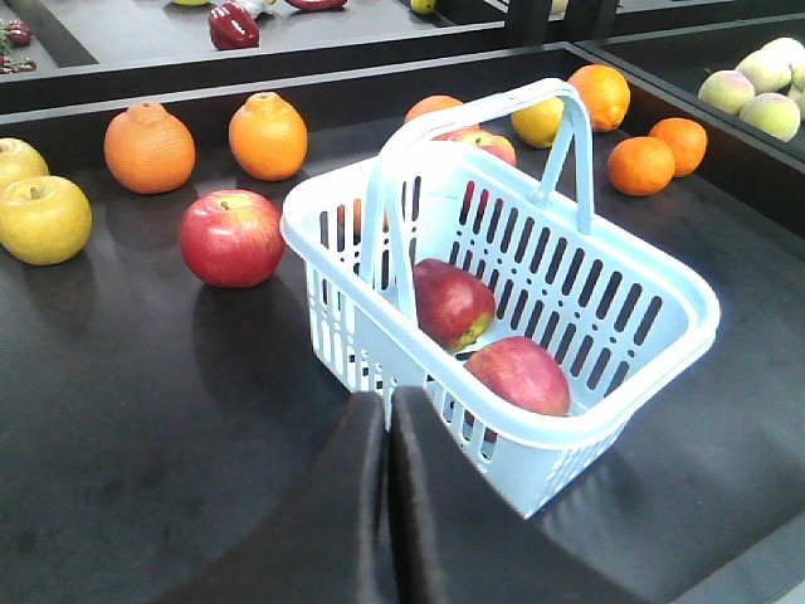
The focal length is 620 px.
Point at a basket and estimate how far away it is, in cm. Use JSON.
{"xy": [450, 189], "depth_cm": 54.7}
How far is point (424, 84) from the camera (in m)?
0.899
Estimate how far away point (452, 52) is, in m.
1.024
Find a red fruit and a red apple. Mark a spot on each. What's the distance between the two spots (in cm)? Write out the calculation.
Red fruit: pixel (516, 368), depth ≈ 43.9 cm
Red apple: pixel (230, 238), depth ≈ 54.0 cm
Offset across the image ≈ 24.8 cm
Depth offset = 54.0 − 43.9 = 10.1 cm
Straight-line distance = √(offset across the image² + depth offset²) = √(24.8² + 10.1²) = 26.8 cm
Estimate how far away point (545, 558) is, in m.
0.066
